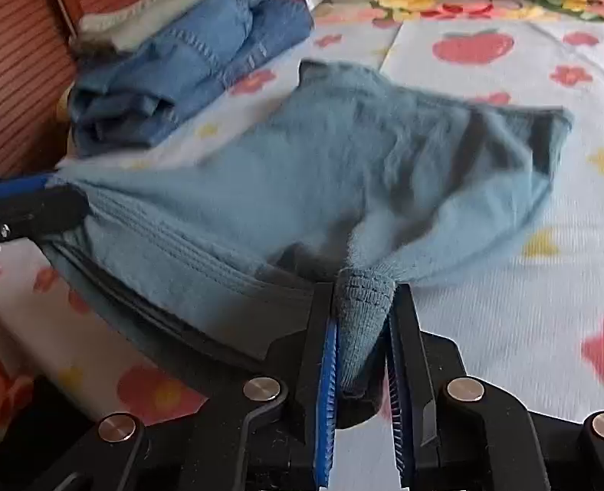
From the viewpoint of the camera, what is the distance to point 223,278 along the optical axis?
17.0 centimetres

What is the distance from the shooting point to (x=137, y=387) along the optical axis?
233 millimetres

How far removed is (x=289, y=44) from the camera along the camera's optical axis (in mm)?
494

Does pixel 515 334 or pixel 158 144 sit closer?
pixel 515 334

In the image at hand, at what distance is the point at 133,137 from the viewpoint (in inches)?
16.94

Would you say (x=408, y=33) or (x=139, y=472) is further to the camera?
(x=408, y=33)

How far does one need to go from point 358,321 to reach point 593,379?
0.131 meters

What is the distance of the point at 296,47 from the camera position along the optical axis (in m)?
0.503

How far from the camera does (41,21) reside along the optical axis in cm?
81.5

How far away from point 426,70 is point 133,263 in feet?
1.083

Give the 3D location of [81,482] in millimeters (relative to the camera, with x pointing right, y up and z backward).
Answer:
(-37, -40, -65)

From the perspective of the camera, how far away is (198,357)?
6.60 inches

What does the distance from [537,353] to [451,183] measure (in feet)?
0.323

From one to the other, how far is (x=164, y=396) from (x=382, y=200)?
15.2 centimetres

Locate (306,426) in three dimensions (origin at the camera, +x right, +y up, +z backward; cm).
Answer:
(0.0, -3.2, -8.1)

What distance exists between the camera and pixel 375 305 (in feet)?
0.367

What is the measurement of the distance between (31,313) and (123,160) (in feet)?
0.629

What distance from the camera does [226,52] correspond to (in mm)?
427

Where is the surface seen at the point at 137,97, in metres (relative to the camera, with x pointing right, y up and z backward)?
(-0.155, 0.131, -0.406)

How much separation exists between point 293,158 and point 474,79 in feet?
0.612

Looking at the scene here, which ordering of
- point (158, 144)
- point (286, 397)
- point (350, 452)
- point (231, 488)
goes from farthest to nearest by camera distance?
point (158, 144) → point (350, 452) → point (286, 397) → point (231, 488)

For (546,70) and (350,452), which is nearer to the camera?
(350,452)

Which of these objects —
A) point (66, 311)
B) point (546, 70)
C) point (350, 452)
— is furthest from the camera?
point (546, 70)
